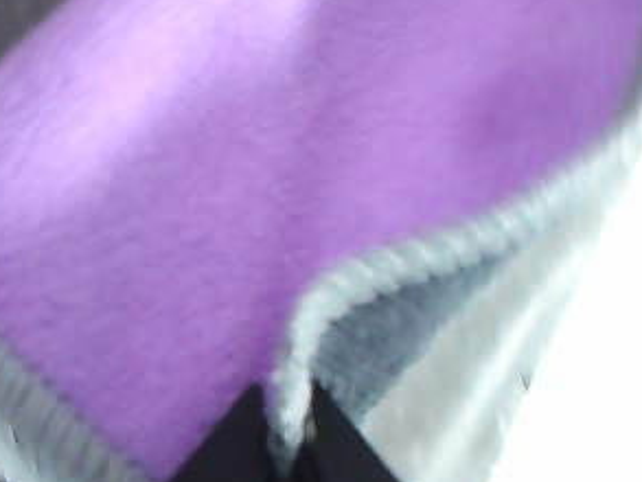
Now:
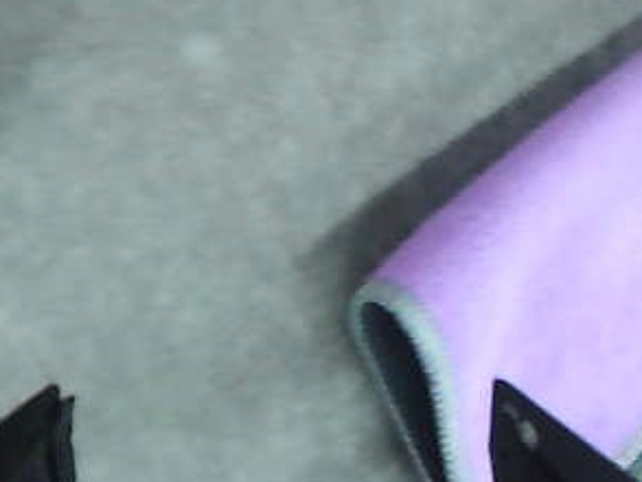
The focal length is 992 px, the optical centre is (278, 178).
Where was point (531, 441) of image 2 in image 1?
on the gripper
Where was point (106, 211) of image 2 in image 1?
out of view
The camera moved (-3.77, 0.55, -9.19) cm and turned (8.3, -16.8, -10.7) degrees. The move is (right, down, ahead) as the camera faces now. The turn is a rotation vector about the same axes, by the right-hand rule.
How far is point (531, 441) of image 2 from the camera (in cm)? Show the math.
Same point in image 1: it moves with the camera, so can't triangulate
Depth: about 10.9 cm
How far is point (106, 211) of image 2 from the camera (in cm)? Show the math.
Same point in image 1: out of view, so can't triangulate
Depth: about 20.6 cm
